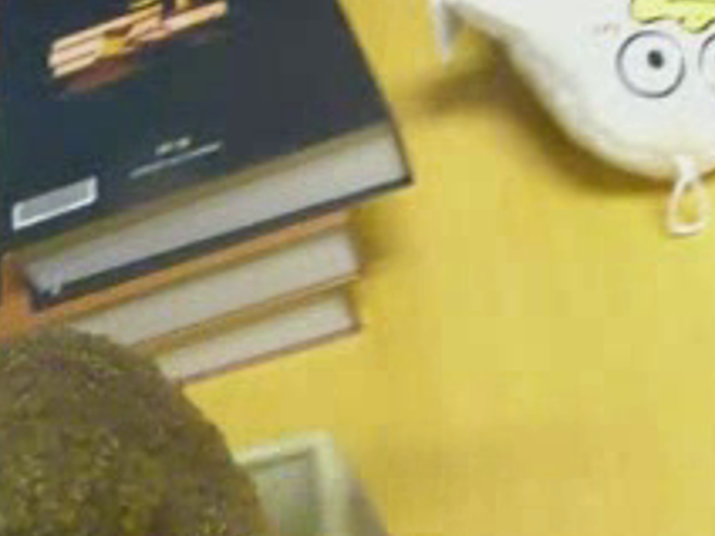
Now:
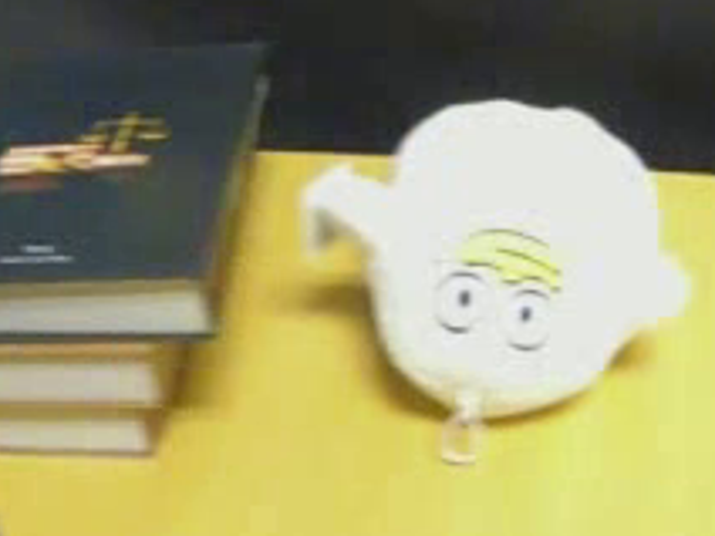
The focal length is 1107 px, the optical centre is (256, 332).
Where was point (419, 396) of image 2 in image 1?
[626, 175]
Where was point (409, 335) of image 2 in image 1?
[603, 113]
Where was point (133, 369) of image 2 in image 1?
[327, 244]
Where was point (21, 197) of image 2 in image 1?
[102, 94]
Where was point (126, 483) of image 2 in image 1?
[346, 368]
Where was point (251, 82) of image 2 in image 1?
out of view
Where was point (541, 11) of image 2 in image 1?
out of view
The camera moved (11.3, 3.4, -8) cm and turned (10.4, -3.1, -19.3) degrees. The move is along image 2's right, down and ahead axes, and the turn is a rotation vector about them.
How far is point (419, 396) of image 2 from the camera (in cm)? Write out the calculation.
In image 1: (626, 175)
Lens distortion: too large to triangulate
Estimated depth ≈ 56.2 cm
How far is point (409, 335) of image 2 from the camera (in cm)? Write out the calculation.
In image 1: (603, 113)
Lens distortion: too large to triangulate
Estimated depth ≈ 52.7 cm
